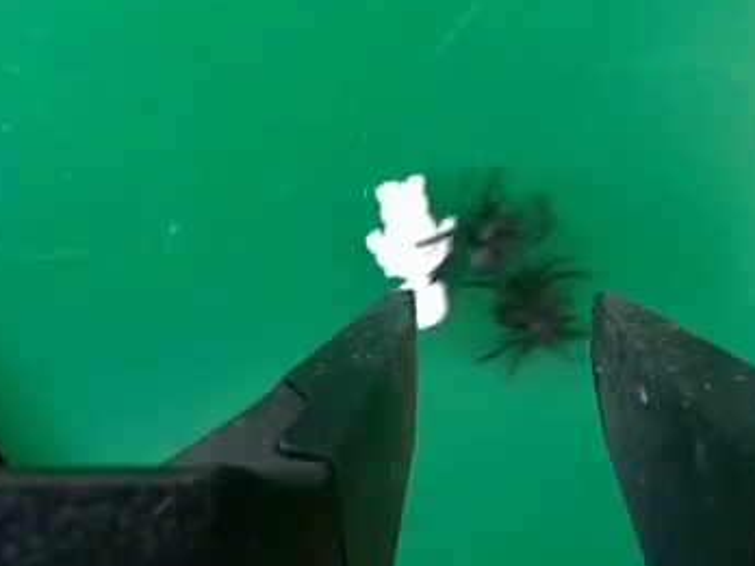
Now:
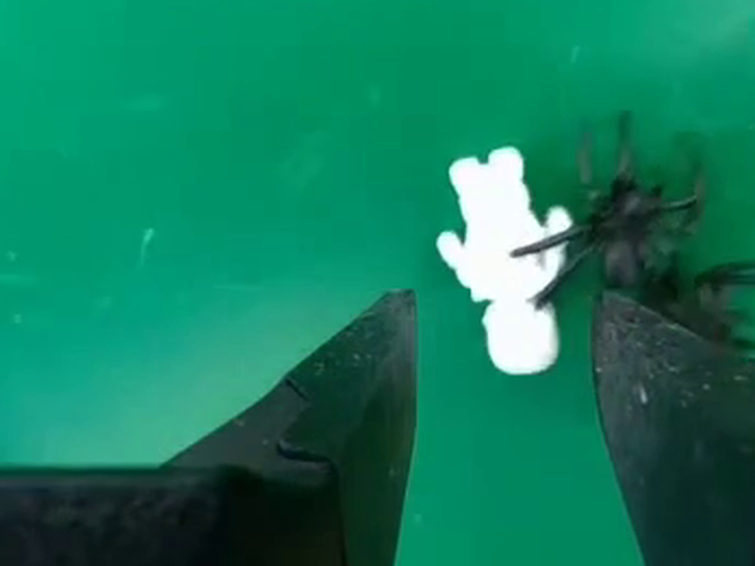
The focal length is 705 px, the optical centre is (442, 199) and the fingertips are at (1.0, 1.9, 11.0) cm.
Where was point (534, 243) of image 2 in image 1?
[431, 237]
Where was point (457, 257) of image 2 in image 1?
[375, 244]
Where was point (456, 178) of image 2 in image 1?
[379, 194]
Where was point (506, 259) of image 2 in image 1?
[413, 248]
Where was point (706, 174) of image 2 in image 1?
[550, 204]
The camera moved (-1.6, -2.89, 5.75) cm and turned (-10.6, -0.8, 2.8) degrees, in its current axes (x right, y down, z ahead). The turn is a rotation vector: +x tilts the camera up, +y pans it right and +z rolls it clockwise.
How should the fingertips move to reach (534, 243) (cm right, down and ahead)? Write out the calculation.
In image 1: (431, 237)
Lens distortion: small
Corrected for the turn = (431, 237) rotated by (10.6, 0.8, -2.8) degrees = (439, 106)
Shift in y = 106 - 243 = -137 px
Pixels from centre = 106 - 199 = -93 px
Depth = (focal length * move down - pixels from centre * move ahead) / shift = (705 * (-2.89) - (-93) * 5.75) / (-137) = (-2037.45 - (-534.75)) / (-137) = -1502.7 / (-137) = 11.0 cm
Right of the camera = (x - centre x) * depth / focal length = (534 - 442) * 11.0 / 705 = 1.4 cm
Down from the camera = (y - centre y) * depth / focal length = (243 - 199) * 11.0 / 705 = 0.7 cm
From the fingertips = (right, down, depth) - fingertips = (1.4, 0.7, 11.0) - (1.0, 1.9, 11.0) = (0.4, -1.2, 0.0) cm
Would closing now pinch that exact spot? maybe
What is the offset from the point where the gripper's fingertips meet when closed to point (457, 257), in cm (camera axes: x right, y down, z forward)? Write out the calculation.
In image 1: (375, 244)
Lens distortion: small
Corrected for the turn = (375, 244) rotated by (10.6, 0.8, -2.8) degrees = (384, 116)
Shift in y = 116 - 257 = -141 px
Pixels from centre = 116 - 199 = -83 px
Depth = (focal length * move down - pixels from centre * move ahead) / shift = (705 * (-2.89) - (-83) * 5.75) / (-141) = (-2037.45 - (-477.25)) / (-141) = -1560.2 / (-141) = 11.1 cm
Right of the camera = (x - centre x) * depth / focal length = (457 - 442) * 11.1 / 705 = 0.2 cm
Down from the camera = (y - centre y) * depth / focal length = (257 - 199) * 11.1 / 705 = 0.9 cm
From the fingertips = (right, down, depth) - fingertips = (0.2, 0.9, 11.1) - (1.0, 1.9, 11.0) = (-0.8, -1.0, 0.1) cm
Would closing now pinch that exact spot? yes
